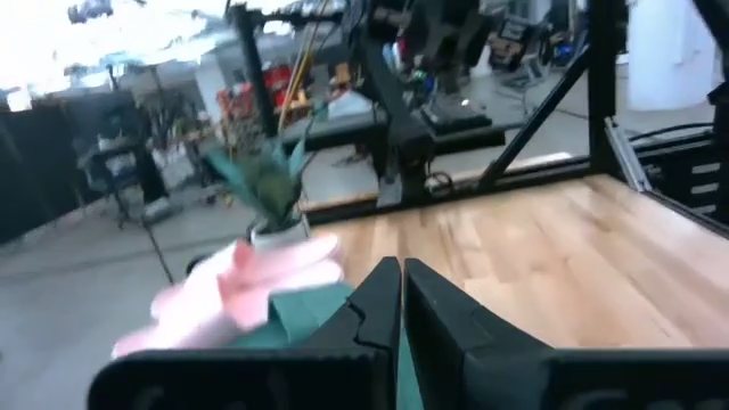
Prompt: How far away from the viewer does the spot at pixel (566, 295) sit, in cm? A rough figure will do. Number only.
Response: 39

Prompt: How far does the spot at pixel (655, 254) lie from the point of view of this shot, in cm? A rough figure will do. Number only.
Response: 41

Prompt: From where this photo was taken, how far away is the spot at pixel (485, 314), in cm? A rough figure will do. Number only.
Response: 7

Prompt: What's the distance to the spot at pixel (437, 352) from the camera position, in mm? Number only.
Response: 70

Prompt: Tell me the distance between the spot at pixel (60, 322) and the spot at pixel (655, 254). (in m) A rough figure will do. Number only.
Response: 3.07

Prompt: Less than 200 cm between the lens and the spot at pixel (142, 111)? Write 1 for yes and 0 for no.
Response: 0

